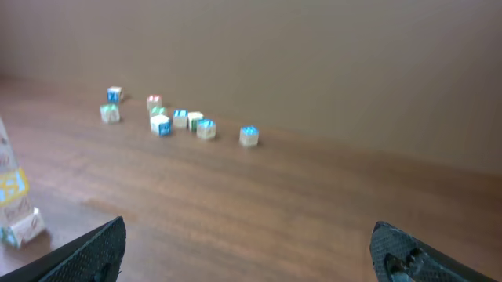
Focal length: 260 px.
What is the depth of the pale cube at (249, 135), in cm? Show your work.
Actual span ~ 4.1 cm
Edge pixels: (249, 126), (249, 146)
Span in the image = 146 - 126 = 20 px
Distance = focal length * actual span / span in the image = 260 * 4.1 / 20 = 53.3 cm
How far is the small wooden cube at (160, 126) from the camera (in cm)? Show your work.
Actual span ~ 4.4 cm
Edge pixels: (160, 115), (160, 135)
Span in the image = 135 - 115 = 20 px
Distance = focal length * actual span / span in the image = 260 * 4.4 / 20 = 57.2 cm
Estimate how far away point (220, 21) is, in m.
0.562
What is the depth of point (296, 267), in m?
0.292
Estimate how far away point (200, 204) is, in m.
0.365
